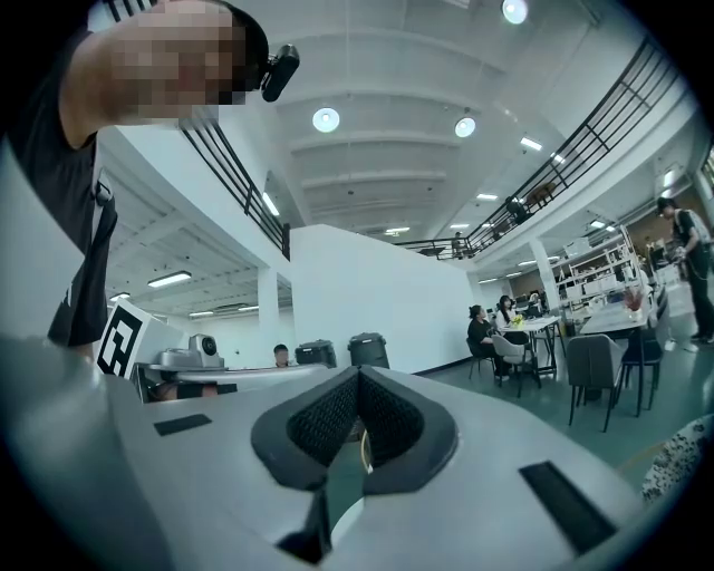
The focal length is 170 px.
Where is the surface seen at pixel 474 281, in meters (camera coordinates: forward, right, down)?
(6.390, 4.975, -0.039)

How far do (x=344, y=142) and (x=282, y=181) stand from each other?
6.639ft

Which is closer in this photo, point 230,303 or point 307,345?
point 307,345

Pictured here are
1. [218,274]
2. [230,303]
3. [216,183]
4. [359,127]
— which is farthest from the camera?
[230,303]

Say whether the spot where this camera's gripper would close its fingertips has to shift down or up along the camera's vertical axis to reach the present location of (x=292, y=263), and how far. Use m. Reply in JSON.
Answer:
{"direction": "up", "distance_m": 0.428}

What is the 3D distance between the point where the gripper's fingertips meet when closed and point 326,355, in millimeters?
2479

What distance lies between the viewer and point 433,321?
3244 mm

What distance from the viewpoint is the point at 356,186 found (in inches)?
216.68

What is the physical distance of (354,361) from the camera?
2.445m

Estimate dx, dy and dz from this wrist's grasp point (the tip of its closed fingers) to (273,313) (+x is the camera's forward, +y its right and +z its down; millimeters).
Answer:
(2207, -1248, 413)

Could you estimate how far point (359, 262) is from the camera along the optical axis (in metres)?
3.376

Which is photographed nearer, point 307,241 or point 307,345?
point 307,345

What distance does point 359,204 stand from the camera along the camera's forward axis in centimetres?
639.7

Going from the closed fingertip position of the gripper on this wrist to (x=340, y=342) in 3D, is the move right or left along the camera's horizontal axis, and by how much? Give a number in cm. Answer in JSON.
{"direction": "left", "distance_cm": 31.5}

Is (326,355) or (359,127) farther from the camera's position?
(359,127)

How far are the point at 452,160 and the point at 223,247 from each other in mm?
7082

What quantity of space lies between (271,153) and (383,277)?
12.183 feet

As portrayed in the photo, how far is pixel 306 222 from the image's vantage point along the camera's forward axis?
19.757ft

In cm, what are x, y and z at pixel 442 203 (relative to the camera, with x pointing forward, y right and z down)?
(641.4, 359.3, -340.1)

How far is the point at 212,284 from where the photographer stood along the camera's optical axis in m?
2.768

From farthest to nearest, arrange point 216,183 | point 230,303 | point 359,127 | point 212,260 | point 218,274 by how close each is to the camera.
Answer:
point 230,303 > point 359,127 > point 218,274 > point 212,260 > point 216,183

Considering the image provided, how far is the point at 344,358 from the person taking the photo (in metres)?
2.854

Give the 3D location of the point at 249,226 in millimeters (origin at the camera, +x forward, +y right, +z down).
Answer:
(1955, -1458, -742)

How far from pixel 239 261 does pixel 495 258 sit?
6.473 m

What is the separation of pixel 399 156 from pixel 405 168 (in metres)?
0.594

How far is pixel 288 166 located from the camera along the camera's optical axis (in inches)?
158.09

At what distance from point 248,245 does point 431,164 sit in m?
6.268
